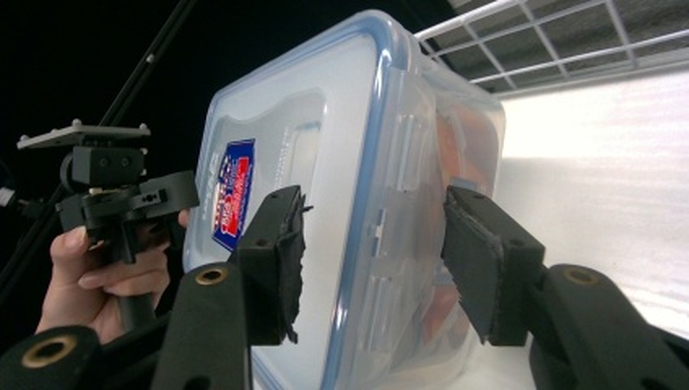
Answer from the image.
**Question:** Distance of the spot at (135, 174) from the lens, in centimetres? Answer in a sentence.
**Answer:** The z-distance from the camera to the spot at (135, 174) is 30.1 cm.

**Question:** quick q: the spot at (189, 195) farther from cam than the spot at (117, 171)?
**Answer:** nope

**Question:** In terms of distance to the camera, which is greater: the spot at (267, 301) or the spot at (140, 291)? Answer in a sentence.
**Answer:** Between the spot at (267, 301) and the spot at (140, 291), the object deeper in the scene is the spot at (140, 291).

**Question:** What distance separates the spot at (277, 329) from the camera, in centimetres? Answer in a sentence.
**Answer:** The spot at (277, 329) sits 7.7 cm from the camera.

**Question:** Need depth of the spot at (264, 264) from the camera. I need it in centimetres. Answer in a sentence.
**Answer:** The camera's distance to the spot at (264, 264) comes out to 7.0 cm.

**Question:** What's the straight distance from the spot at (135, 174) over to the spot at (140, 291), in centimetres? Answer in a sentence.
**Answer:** The straight-line distance between the spot at (135, 174) and the spot at (140, 291) is 9.9 cm.

